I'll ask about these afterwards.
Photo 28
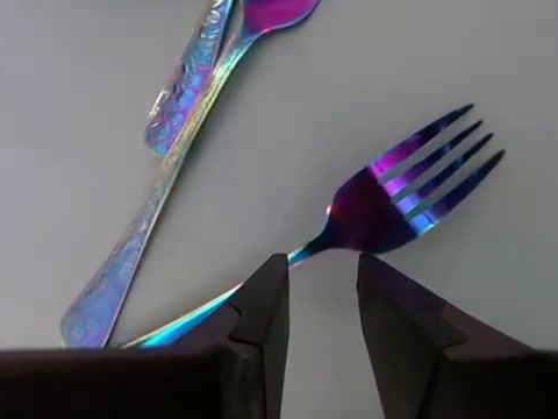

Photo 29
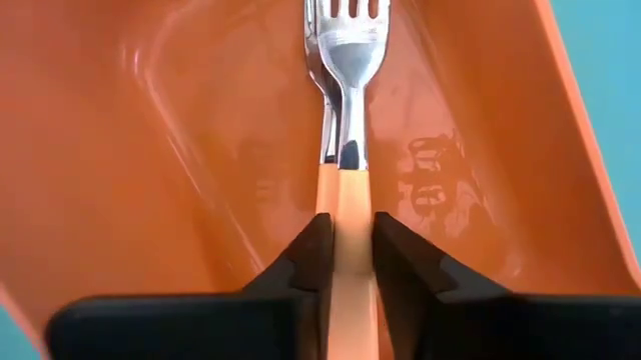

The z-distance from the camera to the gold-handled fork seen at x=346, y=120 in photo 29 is 110 millimetres.
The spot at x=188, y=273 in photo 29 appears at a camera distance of 122 millimetres.
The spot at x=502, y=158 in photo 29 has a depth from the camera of 123 millimetres.
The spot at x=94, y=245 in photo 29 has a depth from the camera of 92 millimetres.
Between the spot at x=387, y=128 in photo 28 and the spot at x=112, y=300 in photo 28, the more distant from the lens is the spot at x=112, y=300 in photo 28.
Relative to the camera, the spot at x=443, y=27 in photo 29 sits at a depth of 119 millimetres.
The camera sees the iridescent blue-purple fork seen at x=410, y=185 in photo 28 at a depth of 110 millimetres.
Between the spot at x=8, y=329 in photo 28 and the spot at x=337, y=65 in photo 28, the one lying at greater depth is the spot at x=8, y=329 in photo 28.
